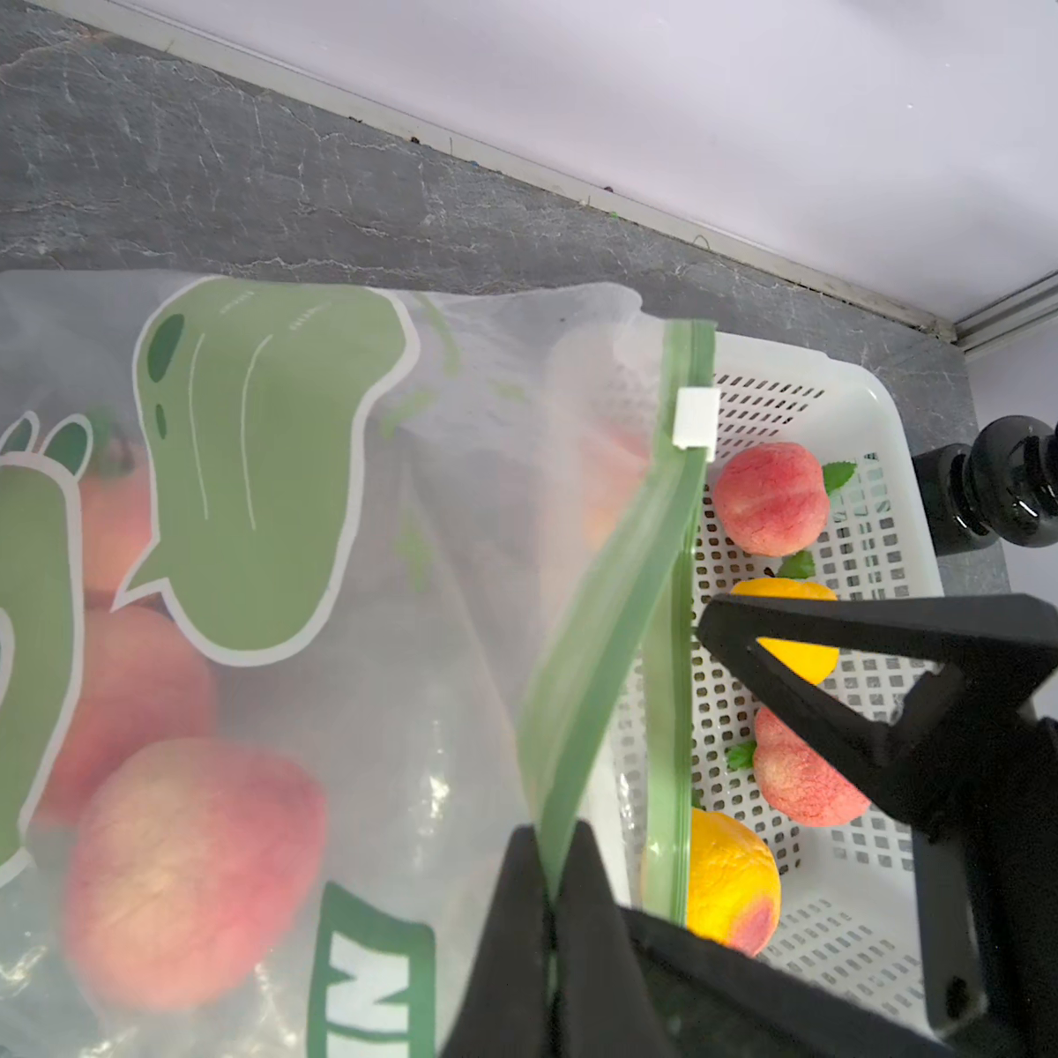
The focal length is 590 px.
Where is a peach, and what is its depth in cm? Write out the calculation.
Position in the image: (766, 494)
Endpoints: (758, 446), (783, 556)
Span in the image = √((783 − 758)² + (556 − 446)²) = 113 px
True span ≈ 6.9 cm
Distance from the camera = focal length × true span / span in the image = 590 × 6.9 / 113 = 36.0 cm
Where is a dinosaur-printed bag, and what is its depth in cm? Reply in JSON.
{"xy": [119, 553], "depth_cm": 21.6}
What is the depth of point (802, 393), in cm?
37.6
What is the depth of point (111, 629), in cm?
20.6
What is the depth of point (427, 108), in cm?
41.2
